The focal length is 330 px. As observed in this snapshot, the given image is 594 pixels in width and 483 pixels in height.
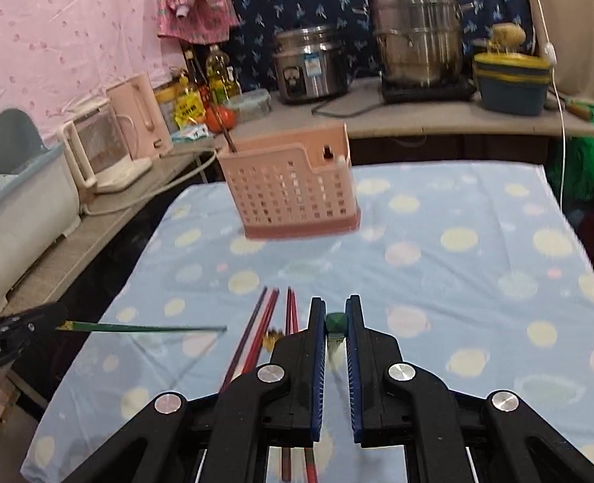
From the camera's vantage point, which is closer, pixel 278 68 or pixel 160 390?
pixel 160 390

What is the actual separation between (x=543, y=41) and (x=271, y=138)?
102.9 cm

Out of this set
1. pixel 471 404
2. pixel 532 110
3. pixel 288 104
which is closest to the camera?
pixel 471 404

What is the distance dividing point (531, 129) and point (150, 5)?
4.540 ft

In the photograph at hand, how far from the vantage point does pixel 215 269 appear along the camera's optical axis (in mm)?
492

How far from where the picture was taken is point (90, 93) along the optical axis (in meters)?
0.842

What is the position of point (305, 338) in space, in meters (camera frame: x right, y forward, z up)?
(0.002, 0.096, -0.029)

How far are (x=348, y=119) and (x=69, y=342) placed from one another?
0.956 meters

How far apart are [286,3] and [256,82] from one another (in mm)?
395

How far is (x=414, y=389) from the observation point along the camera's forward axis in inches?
2.66

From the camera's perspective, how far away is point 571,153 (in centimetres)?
68.5

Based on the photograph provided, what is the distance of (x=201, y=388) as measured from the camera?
0.325 metres

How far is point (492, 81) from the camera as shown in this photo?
65.4 centimetres

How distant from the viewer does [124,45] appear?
94.9 centimetres

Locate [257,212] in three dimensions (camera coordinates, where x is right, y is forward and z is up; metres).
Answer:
(-0.060, 0.503, 0.044)

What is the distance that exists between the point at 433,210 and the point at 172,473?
490mm

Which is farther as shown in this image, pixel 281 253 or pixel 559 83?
pixel 559 83

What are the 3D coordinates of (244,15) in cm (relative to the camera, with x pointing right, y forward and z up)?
(-24.6, 114.7, 93.0)

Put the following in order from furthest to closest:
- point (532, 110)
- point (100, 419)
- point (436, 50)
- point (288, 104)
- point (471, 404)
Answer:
point (288, 104) → point (436, 50) → point (532, 110) → point (100, 419) → point (471, 404)

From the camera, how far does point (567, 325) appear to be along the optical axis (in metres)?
0.254

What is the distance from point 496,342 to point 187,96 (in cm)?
111.0

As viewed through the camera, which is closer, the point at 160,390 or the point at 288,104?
the point at 160,390

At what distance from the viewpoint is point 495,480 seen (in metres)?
0.045
